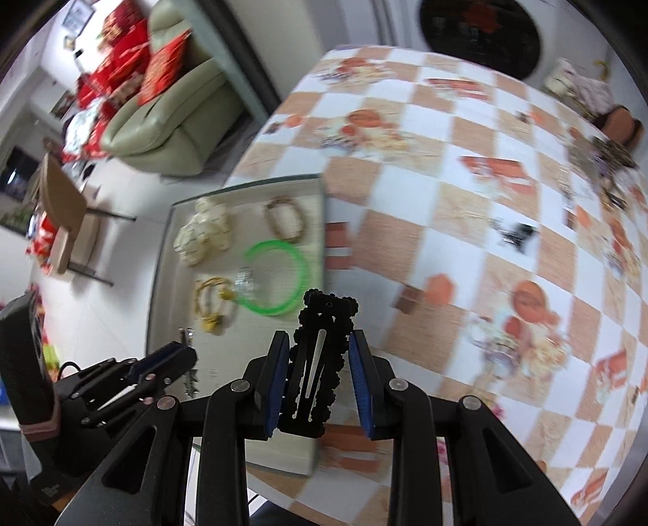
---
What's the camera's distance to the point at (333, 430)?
roughly 20.7 centimeters
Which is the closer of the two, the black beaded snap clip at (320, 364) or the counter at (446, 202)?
the black beaded snap clip
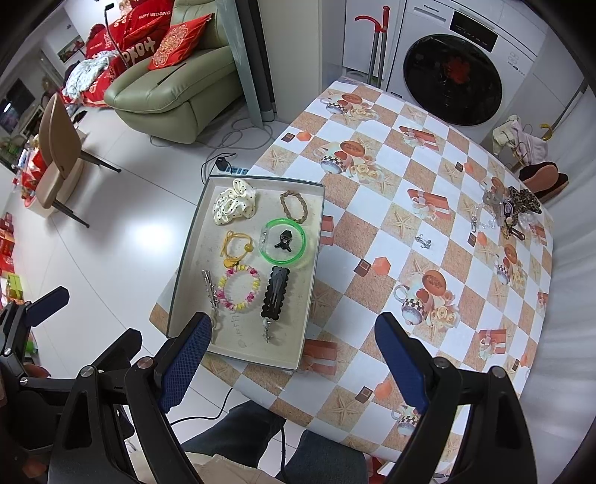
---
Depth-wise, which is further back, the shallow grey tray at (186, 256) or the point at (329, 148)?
the point at (329, 148)
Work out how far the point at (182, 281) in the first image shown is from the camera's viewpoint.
roughly 29.0 centimeters
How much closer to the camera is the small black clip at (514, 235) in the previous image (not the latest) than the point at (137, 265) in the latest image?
80.2 centimeters
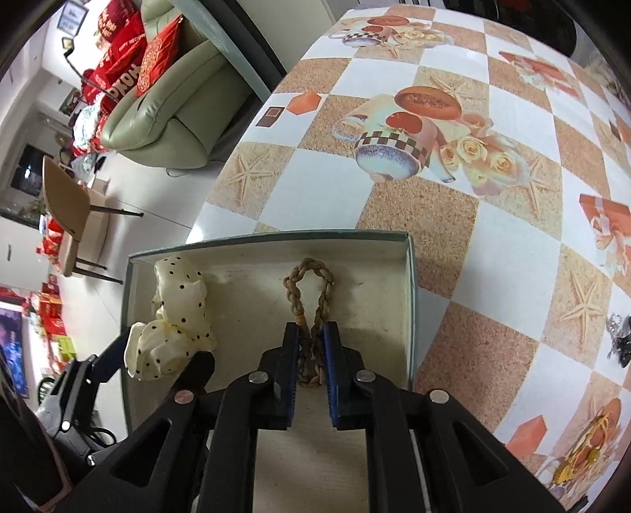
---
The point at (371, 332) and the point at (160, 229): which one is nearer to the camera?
the point at (371, 332)
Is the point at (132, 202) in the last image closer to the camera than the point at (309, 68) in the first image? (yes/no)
no
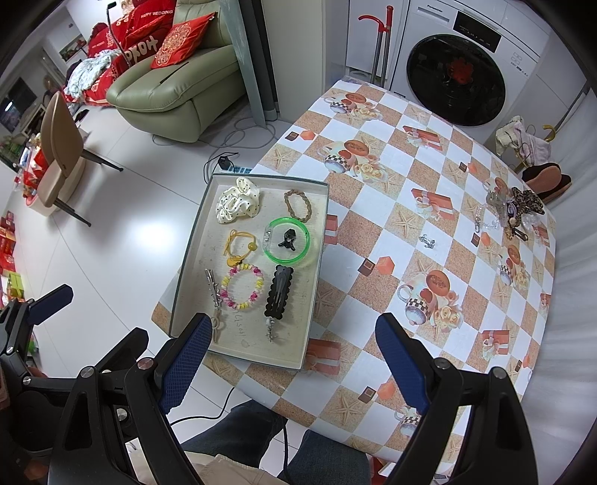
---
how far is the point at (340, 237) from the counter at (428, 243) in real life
roughly 16.5 centimeters
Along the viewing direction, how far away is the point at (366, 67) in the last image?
roughly 85.5 centimeters
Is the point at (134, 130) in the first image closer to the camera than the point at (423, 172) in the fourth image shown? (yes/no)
no
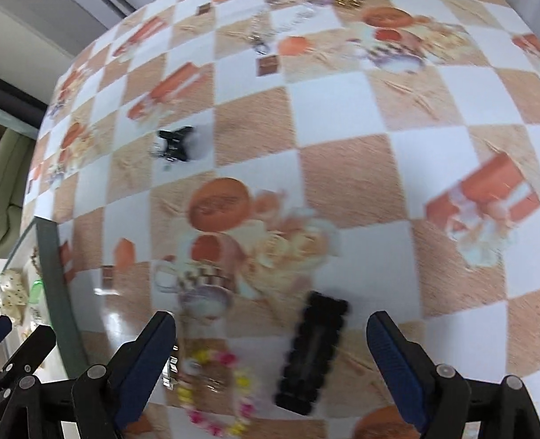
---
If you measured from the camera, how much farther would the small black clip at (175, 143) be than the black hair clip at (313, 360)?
roughly 6.0 centimeters
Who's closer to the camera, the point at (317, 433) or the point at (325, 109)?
the point at (317, 433)
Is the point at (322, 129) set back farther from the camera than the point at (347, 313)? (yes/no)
yes
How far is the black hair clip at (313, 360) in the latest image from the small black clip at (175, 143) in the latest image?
roughly 19.4 centimeters
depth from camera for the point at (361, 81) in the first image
roughly 31.0 centimeters
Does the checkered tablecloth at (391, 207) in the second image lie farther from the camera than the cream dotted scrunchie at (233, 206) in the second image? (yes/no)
yes
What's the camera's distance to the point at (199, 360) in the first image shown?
roughly 25.3 centimeters
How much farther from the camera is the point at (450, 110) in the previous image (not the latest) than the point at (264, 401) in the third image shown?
66.2 centimeters
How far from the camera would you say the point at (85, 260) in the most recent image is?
roughly 24.2 centimeters
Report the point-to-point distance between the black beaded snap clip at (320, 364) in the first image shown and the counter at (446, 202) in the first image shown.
roughly 21.3 centimeters
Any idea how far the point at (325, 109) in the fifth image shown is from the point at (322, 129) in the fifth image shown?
roughly 1.9 centimeters
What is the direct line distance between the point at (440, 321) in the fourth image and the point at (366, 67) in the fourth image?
roughly 122.0 centimeters
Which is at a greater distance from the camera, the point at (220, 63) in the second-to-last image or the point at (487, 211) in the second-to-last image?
the point at (220, 63) in the second-to-last image
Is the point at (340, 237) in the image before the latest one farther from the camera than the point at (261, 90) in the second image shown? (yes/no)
no
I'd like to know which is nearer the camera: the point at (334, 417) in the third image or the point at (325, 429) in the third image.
the point at (334, 417) in the third image
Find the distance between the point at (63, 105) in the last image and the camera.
roughly 35.3 centimeters
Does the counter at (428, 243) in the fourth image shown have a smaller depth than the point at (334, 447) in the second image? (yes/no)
no
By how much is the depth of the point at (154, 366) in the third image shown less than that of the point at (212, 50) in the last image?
14.8 centimeters
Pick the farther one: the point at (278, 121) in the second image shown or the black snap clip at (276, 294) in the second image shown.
the point at (278, 121) in the second image shown
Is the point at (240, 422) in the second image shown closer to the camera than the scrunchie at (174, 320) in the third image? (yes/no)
no
